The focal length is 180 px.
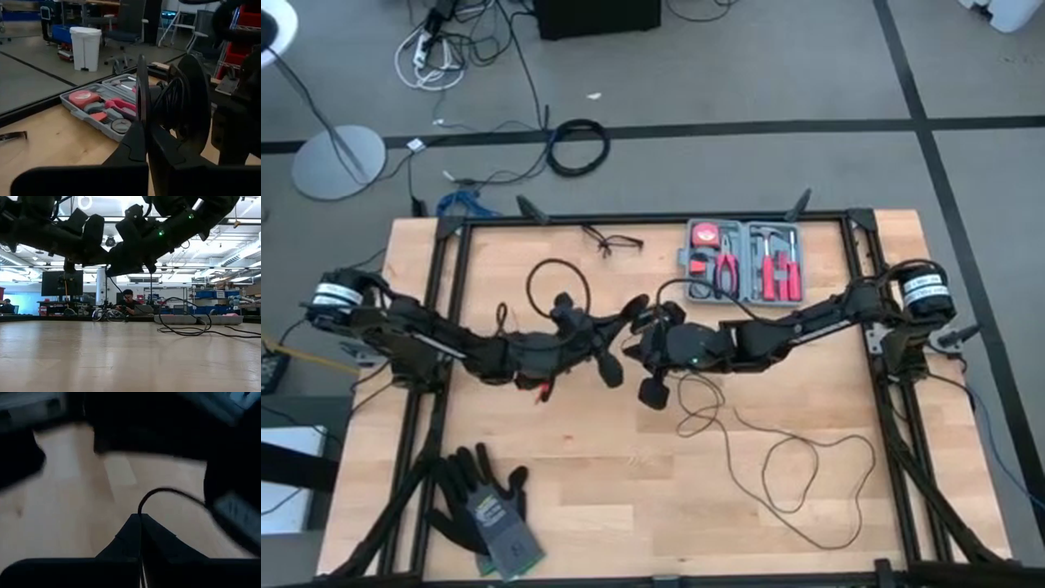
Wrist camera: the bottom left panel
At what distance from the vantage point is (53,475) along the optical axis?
0.938 ft

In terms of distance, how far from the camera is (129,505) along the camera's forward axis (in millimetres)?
252

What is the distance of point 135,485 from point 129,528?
19.7 cm

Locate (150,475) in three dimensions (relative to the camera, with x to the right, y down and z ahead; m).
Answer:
(0.033, -0.024, 0.293)

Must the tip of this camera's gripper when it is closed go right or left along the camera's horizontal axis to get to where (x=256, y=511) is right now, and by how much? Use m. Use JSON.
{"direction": "right", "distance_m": 0.038}

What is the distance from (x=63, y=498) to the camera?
25.6cm

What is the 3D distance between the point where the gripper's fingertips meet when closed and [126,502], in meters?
0.146

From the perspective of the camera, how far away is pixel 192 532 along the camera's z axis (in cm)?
22.8

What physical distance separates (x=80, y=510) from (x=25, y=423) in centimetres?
18.7

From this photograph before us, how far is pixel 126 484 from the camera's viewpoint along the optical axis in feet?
0.913

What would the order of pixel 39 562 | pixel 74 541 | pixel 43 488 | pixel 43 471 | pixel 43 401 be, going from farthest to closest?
pixel 43 471, pixel 43 488, pixel 74 541, pixel 43 401, pixel 39 562

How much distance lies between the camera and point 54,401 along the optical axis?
6.8 centimetres

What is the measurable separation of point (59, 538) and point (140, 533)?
17.2 cm

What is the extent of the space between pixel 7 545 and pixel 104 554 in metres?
0.209

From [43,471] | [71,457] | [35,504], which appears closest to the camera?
[35,504]

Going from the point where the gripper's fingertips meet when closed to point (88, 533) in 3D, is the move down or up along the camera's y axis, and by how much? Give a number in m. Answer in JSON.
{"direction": "down", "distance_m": 0.037}

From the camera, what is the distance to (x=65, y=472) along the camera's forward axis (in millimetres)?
292

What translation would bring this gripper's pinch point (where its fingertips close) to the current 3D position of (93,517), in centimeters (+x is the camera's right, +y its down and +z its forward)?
(-5.7, 1.8, 12.8)

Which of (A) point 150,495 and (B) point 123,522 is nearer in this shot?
(B) point 123,522

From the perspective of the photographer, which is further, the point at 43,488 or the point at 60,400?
the point at 43,488

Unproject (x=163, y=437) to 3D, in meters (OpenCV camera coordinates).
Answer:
(0.015, -0.024, 0.080)

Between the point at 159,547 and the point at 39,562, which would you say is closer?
the point at 39,562

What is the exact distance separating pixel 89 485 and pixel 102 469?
0.134 ft

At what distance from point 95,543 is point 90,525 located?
0.086 ft

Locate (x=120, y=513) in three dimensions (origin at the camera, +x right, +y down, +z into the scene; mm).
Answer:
(-14, 33, 243)

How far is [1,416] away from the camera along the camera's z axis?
57mm

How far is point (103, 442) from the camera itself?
0.284ft
